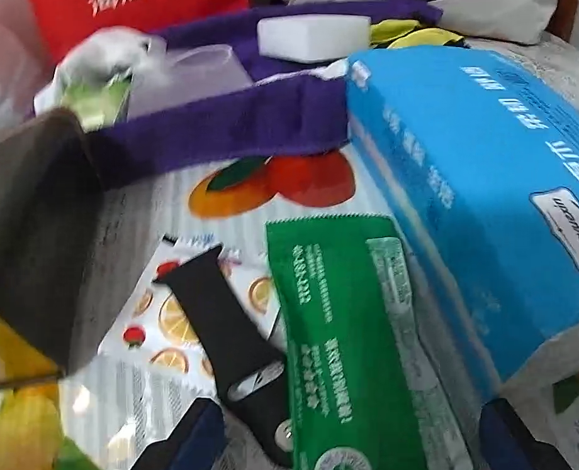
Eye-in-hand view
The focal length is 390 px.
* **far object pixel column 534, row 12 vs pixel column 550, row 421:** pixel column 534, row 12
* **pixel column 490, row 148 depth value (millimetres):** 105
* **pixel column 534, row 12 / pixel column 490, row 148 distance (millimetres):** 389
